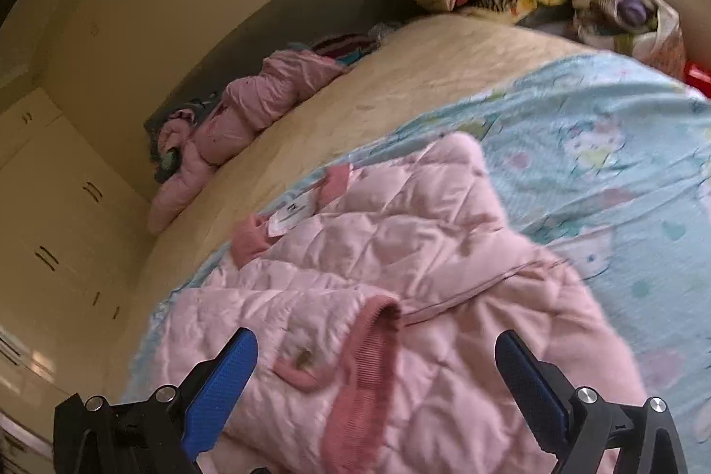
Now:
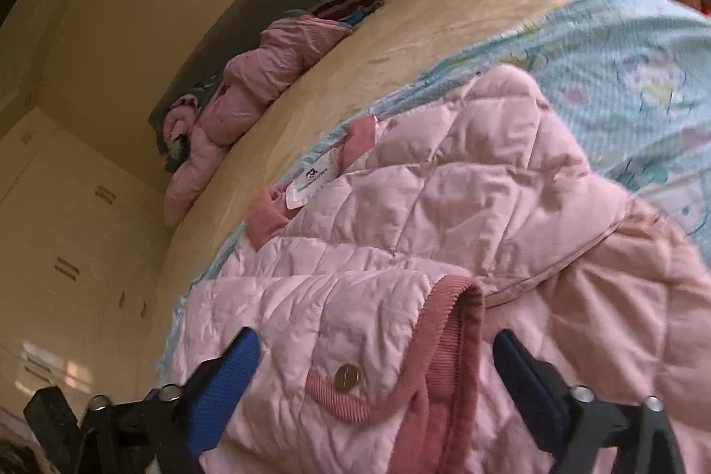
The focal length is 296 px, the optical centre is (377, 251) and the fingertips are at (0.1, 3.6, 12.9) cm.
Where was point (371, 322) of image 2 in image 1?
[322, 322]
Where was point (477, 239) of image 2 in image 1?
[406, 273]
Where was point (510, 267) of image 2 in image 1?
[426, 295]
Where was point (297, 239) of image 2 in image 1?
[276, 262]
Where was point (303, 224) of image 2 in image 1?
[281, 250]
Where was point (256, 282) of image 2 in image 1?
[238, 292]
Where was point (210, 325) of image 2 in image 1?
[195, 323]
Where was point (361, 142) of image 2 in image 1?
[335, 188]
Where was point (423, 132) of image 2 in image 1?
[381, 187]
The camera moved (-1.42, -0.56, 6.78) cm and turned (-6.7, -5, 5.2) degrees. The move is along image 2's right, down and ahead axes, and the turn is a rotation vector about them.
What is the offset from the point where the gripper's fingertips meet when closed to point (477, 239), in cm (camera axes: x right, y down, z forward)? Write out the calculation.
Same point in image 1: (406, 273)
Lens distortion: too large to triangulate
Depth by eye ~ 16.6 cm
Right of the camera ~ 5.9 cm
Down from the camera ~ -0.7 cm
Offset = (right, down, depth) - fingertips = (5.9, -0.7, 16.6) - (0.1, 3.6, 12.9) = (5.8, -4.3, 3.7) cm
Between the fingers? no
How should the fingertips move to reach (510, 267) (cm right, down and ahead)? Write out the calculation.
Same point in image 1: (426, 295)
Lens distortion: too large to triangulate
Depth by eye ~ 14.8 cm
Right of the camera ~ 7.2 cm
Down from the camera ~ 0.9 cm
Offset = (right, down, depth) - fingertips = (7.2, 0.9, 14.8) - (0.1, 3.6, 12.9) = (7.1, -2.7, 1.9) cm
Between the fingers? no
